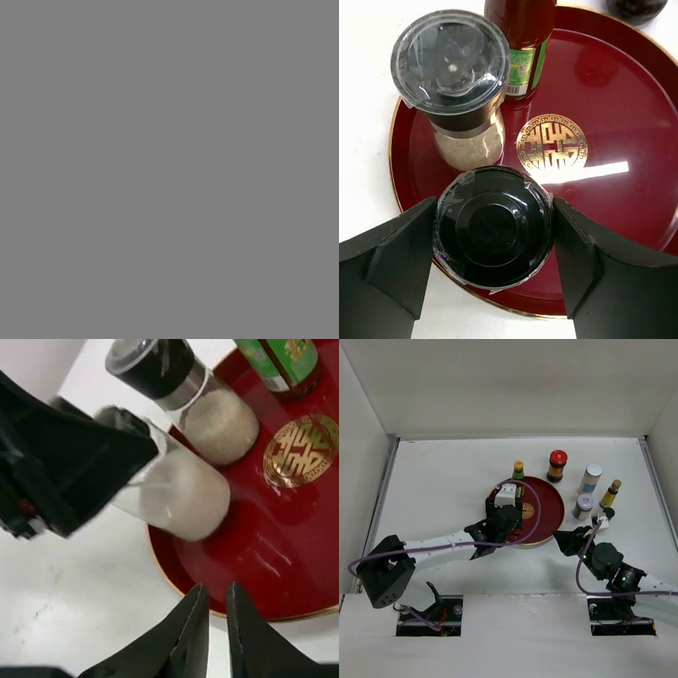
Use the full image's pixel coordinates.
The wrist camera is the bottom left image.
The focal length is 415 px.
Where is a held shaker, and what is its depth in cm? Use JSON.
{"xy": [178, 488], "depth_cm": 30.5}
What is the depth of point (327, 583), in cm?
27.4
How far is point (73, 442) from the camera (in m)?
0.226
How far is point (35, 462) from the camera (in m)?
0.201
